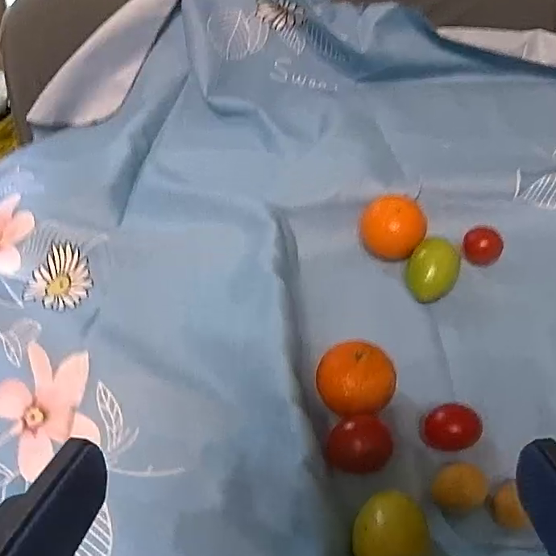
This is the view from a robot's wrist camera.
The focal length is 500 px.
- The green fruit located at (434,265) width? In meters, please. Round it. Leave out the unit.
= 0.03
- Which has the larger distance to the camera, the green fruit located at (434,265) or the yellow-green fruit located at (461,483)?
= green fruit
